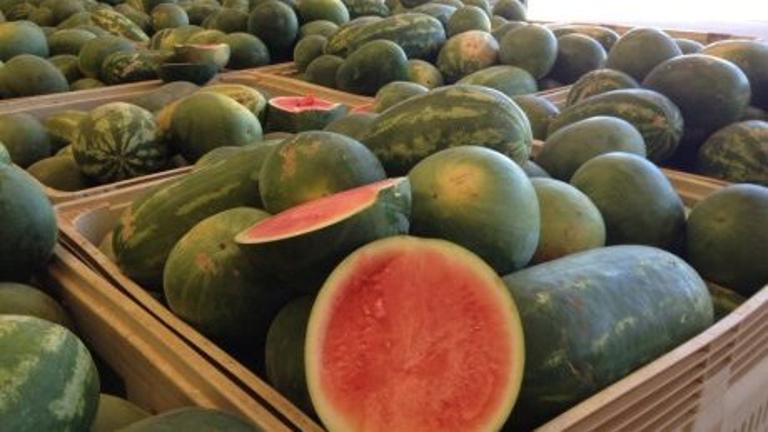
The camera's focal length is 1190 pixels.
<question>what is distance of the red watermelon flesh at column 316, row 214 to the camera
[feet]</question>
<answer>5.1 feet</answer>
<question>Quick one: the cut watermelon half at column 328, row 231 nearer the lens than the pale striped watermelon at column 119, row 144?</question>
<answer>yes</answer>
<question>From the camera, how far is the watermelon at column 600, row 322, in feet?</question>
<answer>5.1 feet</answer>
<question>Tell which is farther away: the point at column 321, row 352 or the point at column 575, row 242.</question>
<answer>the point at column 575, row 242</answer>
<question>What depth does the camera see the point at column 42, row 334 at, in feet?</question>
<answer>4.8 feet</answer>
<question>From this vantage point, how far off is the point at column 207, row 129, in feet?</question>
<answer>8.4 feet</answer>
